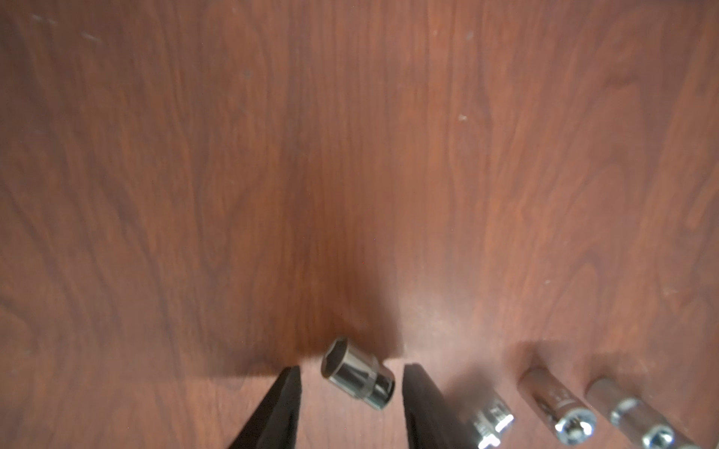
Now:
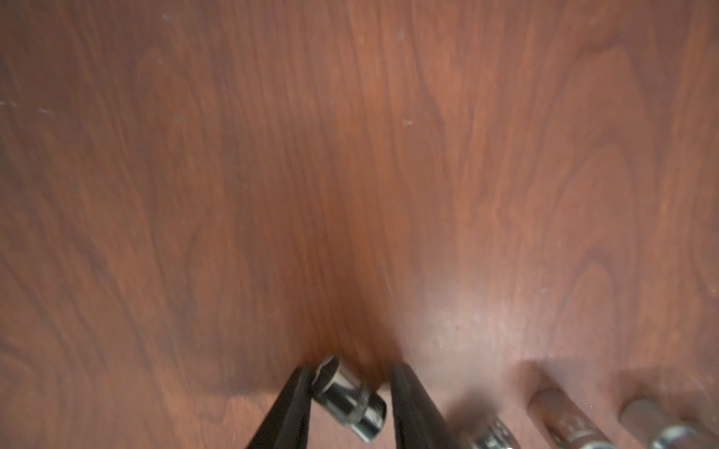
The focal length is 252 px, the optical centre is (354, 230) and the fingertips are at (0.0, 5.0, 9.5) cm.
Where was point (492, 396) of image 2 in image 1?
[491, 372]
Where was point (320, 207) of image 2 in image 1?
[372, 184]
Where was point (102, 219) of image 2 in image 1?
[141, 166]
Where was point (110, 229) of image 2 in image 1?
[149, 178]
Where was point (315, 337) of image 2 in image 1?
[346, 309]
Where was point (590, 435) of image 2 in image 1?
[573, 403]
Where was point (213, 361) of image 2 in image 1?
[240, 327]
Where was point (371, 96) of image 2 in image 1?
[435, 87]
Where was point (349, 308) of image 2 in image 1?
[382, 284]
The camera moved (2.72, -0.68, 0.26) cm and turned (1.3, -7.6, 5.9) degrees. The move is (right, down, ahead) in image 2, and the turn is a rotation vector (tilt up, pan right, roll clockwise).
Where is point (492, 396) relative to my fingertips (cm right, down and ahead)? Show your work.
Match in image 1: (491, 372)
Lens distortion: small
Corrected for the turn = (491, 372) rotated by (-1.3, 7.6, -5.9) degrees = (557, 375)
Parallax in x = 557 - 492 = 65 px
Pixels from centre = 557 - 354 = 203 px
Depth = (focal length * move right - pixels from centre * move ahead) / parallax = (252 * 2.72 - 203 * 0.26) / 65 = (685.44 - 52.78) / 65 = 632.66 / 65 = 9.7 cm
Right of the camera ~ 5.3 cm
Down from the camera ~ 6.0 cm
Offset = (right, down, depth) - fingertips = (5.3, 6.0, 9.7) - (0.0, 5.0, 9.5) = (5.3, 1.0, 0.2) cm
Between the fingers? no
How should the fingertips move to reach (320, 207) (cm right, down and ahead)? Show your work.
Match in image 1: (372, 184)
Lens distortion: small
Corrected for the turn = (372, 184) rotated by (-1.3, 7.6, -5.9) degrees = (401, 186)
Parallax in x = 401 - 320 = 81 px
Pixels from centre = 401 - 354 = 47 px
Depth = (focal length * move right - pixels from centre * move ahead) / parallax = (252 * 2.72 - 47 * 0.26) / 81 = (685.44 - 12.22) / 81 = 673.22 / 81 = 8.3 cm
Right of the camera = (x - centre x) * depth / focal length = (320 - 354) * 8.3 / 252 = -1.1 cm
Down from the camera = (y - centre y) * depth / focal length = (207 - 230) * 8.3 / 252 = -0.8 cm
Offset = (right, down, depth) - fingertips = (-1.1, -0.8, 8.3) - (0.0, 5.0, 9.5) = (-1.1, -5.8, -1.2) cm
Between the fingers? no
